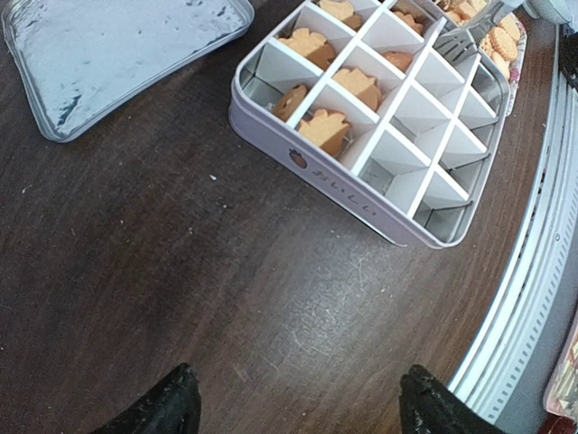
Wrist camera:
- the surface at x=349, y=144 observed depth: 20 cm
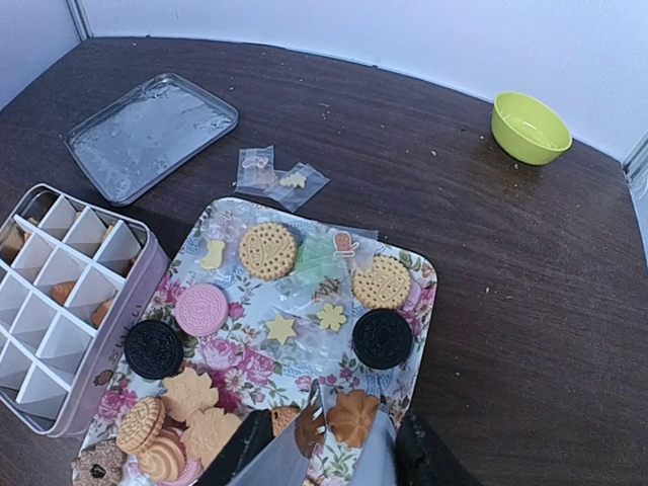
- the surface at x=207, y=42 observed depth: 51 cm
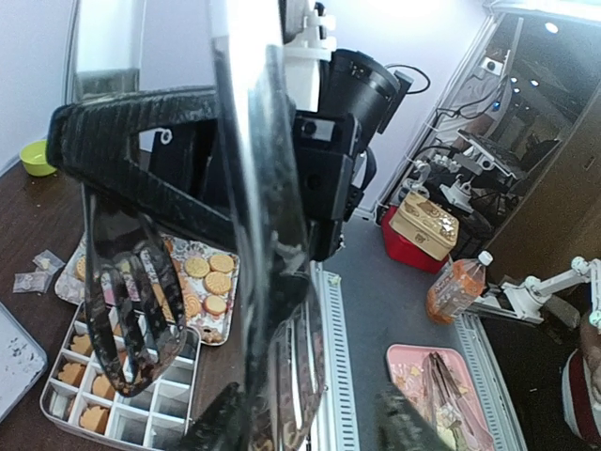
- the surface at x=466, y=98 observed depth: 73 cm
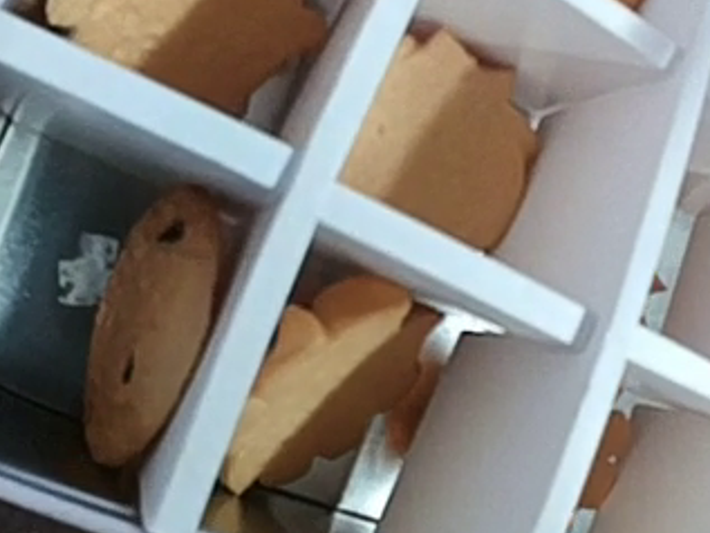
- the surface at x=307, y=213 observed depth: 9 cm
